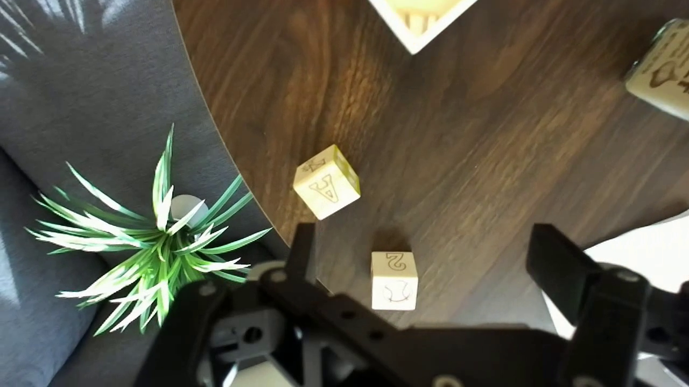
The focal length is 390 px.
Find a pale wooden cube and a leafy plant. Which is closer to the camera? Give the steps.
Pale wooden cube: at (326, 179), depth ≈ 23.4 cm
Leafy plant: at (173, 259), depth ≈ 85.0 cm
Compare the depths: 23.4 < 85.0
Closer to the camera: pale wooden cube
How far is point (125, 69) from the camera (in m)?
0.83
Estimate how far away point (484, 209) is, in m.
0.28
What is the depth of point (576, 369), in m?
0.07
